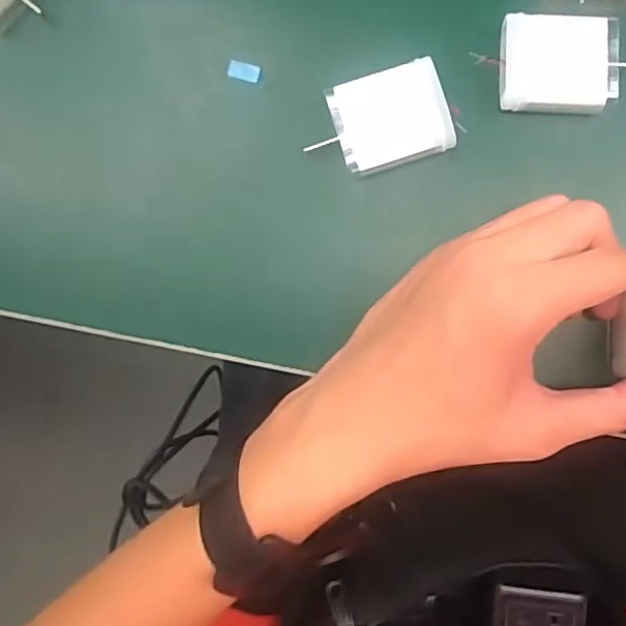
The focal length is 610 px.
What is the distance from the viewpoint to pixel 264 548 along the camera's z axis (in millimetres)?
256

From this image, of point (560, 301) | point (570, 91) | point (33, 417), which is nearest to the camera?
point (560, 301)

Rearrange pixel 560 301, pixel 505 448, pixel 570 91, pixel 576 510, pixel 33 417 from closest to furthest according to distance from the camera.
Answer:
pixel 560 301
pixel 505 448
pixel 570 91
pixel 576 510
pixel 33 417

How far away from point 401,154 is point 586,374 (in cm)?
13.3

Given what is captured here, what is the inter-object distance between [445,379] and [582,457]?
0.740 feet

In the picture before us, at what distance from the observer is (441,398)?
223 millimetres

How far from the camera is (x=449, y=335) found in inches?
8.62

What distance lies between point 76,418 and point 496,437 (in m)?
1.143

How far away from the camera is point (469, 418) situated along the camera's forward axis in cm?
22.5

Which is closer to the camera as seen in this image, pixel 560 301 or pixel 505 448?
pixel 560 301

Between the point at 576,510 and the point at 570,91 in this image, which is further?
the point at 576,510

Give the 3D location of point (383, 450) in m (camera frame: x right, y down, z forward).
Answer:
(0.029, 0.052, 0.236)

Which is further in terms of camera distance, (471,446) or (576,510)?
(576,510)

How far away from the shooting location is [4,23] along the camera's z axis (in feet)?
1.014

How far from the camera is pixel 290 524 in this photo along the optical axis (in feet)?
0.833

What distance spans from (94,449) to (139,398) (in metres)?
0.122

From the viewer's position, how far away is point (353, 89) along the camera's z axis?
26.6 centimetres

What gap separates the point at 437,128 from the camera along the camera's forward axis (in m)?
0.261

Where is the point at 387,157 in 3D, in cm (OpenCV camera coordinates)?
(3.4, -6.9, 26.6)

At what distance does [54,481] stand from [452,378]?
3.927 feet

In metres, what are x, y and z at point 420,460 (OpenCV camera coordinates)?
(0.043, 0.056, 0.235)

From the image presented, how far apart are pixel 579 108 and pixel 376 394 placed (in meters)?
0.156

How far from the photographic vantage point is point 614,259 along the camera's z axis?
0.215 m
